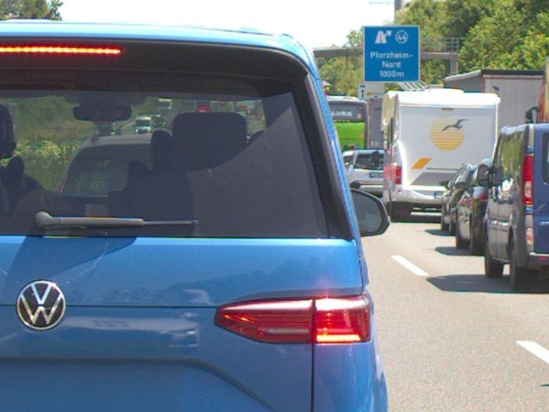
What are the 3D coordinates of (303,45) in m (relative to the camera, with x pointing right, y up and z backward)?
(0.09, 0.46, -7.29)

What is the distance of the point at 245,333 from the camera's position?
6.67 meters

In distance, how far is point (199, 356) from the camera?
664cm

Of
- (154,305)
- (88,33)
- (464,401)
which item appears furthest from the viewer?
(464,401)

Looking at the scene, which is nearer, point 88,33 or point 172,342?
point 172,342

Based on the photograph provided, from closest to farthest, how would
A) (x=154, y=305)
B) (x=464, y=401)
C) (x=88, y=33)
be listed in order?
(x=154, y=305) < (x=88, y=33) < (x=464, y=401)

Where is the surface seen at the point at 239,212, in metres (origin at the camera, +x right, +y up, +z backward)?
(-0.09, -0.02, -6.73)

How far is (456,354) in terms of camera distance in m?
19.3

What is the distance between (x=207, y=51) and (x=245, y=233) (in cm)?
49

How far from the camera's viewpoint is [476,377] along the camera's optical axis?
1733 centimetres

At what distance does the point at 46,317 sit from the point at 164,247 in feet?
1.42

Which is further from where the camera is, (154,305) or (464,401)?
(464,401)

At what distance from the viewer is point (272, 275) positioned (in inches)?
262

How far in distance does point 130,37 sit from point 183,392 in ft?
3.33

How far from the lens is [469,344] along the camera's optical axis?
66.1ft

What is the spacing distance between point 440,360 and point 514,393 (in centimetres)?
251

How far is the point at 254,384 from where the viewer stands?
6677 millimetres

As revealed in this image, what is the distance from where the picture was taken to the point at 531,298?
27.2m

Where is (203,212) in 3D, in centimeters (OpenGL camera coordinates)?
(-19, -2, -672)

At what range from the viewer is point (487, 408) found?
49.8 feet

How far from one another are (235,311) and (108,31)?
3.74ft

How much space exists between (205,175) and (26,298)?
2.21 feet
